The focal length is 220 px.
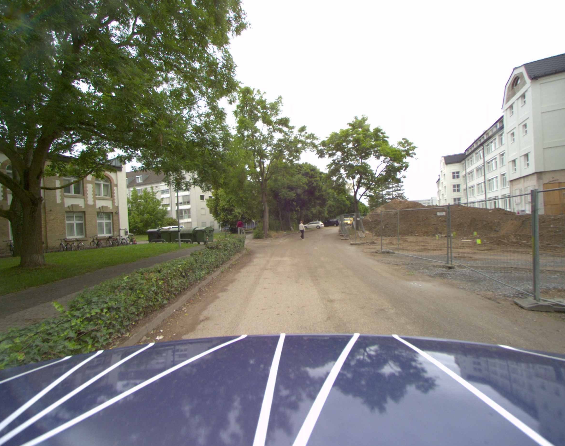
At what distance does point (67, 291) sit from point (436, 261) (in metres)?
12.1

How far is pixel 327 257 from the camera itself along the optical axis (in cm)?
1055

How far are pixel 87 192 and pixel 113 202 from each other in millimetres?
2132

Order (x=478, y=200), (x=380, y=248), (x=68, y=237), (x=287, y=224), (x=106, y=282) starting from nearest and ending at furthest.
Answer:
(x=106, y=282) → (x=380, y=248) → (x=68, y=237) → (x=287, y=224) → (x=478, y=200)

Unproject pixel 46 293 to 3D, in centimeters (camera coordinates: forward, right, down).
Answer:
(545, -590, 177)

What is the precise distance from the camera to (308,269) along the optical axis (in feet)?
26.2

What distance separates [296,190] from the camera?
25.3m

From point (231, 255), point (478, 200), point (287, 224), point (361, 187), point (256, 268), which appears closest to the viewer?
point (256, 268)

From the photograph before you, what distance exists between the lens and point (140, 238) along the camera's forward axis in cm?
3381

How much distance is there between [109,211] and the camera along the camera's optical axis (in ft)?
67.5

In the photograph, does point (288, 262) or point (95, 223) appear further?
point (95, 223)

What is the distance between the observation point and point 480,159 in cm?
5106

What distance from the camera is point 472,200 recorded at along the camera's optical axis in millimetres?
57464

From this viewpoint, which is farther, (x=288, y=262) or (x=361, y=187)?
(x=361, y=187)

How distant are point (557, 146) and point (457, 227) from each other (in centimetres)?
2324

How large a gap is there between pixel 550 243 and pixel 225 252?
1505cm

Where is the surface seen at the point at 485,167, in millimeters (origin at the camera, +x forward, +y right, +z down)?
(48561, 45232, -12321)

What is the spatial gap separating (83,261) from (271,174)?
547 inches

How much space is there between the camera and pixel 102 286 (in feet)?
19.1

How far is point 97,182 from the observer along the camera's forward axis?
20.4 metres

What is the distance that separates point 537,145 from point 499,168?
2058 cm

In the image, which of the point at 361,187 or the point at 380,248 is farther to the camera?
the point at 361,187

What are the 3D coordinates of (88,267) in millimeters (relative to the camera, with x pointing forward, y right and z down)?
(8986, -7959, 1813)
